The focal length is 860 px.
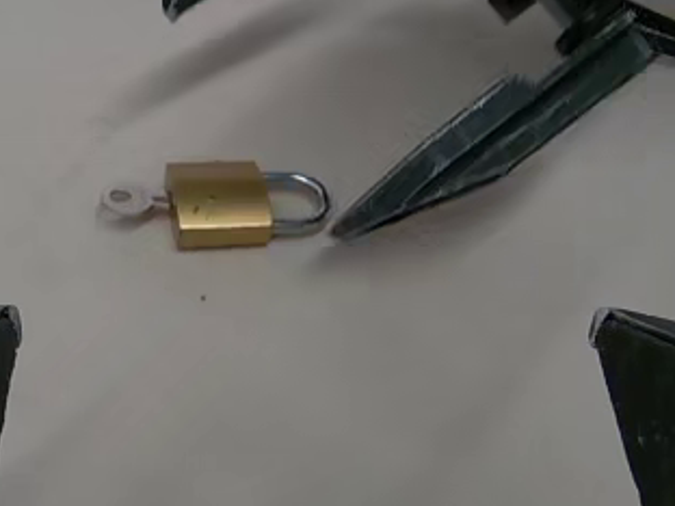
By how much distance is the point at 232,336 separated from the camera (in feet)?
0.684

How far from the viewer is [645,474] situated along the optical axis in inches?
3.84

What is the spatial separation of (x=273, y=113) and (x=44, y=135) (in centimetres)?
6.8

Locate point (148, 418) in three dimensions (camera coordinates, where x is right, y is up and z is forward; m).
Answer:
(-0.043, -0.037, 0.187)

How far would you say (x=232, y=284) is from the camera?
0.717 feet

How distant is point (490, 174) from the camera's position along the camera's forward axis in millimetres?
202

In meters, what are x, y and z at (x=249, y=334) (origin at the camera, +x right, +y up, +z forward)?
(-0.022, -0.020, 0.210)

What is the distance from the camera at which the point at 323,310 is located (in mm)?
218

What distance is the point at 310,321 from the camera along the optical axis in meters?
0.216

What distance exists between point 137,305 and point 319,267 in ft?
0.162

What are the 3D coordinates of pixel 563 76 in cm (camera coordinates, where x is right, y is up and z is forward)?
(5.1, 4.1, 20.6)

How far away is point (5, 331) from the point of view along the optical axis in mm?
95

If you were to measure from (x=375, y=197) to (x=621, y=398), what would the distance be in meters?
0.109

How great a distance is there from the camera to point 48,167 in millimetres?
229

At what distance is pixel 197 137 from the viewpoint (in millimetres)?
248

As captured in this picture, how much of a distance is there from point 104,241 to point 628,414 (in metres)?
0.152
